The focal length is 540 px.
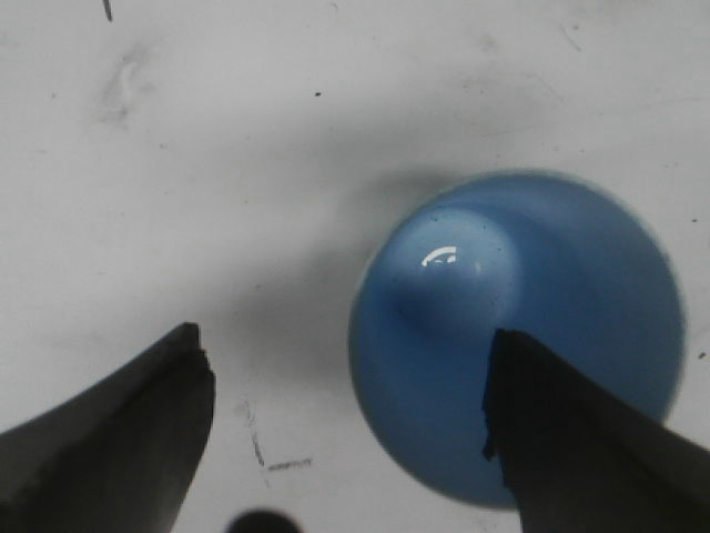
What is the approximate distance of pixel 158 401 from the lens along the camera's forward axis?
0.301 feet

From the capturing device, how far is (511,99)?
0.199 meters

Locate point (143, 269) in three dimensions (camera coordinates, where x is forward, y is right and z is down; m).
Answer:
(0.201, -0.078, 0.010)

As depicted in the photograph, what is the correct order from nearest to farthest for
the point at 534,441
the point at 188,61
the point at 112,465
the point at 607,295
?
1. the point at 112,465
2. the point at 534,441
3. the point at 607,295
4. the point at 188,61

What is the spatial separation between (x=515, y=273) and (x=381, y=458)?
0.282ft

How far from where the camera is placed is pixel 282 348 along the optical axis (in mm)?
204

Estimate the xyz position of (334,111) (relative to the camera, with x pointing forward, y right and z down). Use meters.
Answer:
(0.198, -0.008, -0.047)

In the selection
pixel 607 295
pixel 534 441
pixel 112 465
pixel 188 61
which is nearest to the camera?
pixel 112 465

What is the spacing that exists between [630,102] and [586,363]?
99 millimetres

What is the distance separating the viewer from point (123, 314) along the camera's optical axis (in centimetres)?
20.2

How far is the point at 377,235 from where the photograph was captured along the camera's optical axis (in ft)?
0.661

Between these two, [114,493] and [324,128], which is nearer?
[114,493]

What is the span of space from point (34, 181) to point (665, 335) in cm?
21.0

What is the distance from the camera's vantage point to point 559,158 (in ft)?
0.658

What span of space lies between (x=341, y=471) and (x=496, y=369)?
11.3 cm

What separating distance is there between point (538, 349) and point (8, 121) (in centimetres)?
19.5

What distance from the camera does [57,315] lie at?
201 mm

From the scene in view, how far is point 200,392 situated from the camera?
111 millimetres

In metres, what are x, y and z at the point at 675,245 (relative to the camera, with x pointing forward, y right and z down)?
(0.203, 0.118, 0.002)

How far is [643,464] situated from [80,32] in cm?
21.1

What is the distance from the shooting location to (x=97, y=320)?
20.2 centimetres

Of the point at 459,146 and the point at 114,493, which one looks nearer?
the point at 114,493
